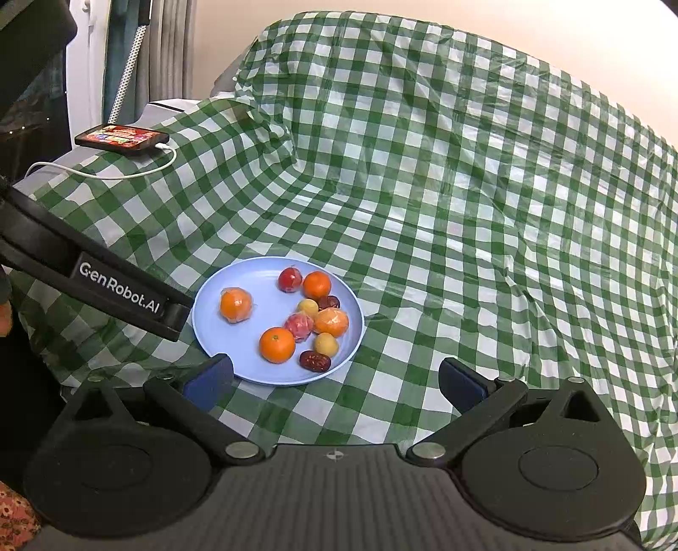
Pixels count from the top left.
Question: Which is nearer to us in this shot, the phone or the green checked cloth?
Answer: The phone.

